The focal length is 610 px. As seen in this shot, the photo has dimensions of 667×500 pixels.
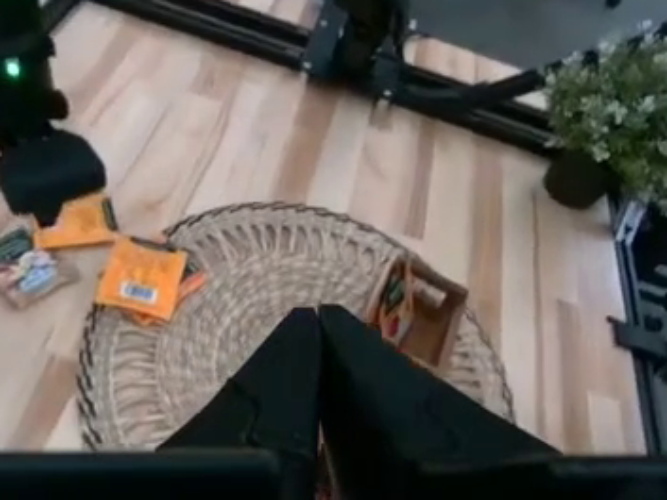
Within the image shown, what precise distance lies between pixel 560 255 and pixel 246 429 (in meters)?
0.710

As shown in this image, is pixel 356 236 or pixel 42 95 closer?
pixel 42 95

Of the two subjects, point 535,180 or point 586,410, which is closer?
point 586,410

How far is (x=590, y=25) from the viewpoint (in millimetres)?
2978

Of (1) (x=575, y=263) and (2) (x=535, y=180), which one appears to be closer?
(1) (x=575, y=263)

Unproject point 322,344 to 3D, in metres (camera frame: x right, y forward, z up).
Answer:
(-0.002, 0.091, -0.014)

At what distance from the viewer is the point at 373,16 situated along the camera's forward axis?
68.8cm

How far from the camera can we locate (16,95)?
35.2 centimetres

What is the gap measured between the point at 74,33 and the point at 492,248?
556 millimetres

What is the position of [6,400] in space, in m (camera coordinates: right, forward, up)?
(-0.246, 0.437, -0.114)

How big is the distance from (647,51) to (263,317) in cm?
46.0

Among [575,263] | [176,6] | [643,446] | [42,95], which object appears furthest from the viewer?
[176,6]

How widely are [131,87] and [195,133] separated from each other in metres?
0.098

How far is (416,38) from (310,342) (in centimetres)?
90.4

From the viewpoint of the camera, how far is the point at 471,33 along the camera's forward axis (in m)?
2.617

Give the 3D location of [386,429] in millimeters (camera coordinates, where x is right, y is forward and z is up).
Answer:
(5, 67, -19)

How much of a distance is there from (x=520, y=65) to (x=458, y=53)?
1.800 metres

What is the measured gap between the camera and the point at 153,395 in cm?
47.4

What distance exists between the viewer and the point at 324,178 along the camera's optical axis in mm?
684

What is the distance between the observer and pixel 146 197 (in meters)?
0.594

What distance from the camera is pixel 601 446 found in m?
0.584

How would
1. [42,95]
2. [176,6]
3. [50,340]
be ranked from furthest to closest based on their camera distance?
[176,6]
[50,340]
[42,95]

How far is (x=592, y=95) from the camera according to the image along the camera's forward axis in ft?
2.144
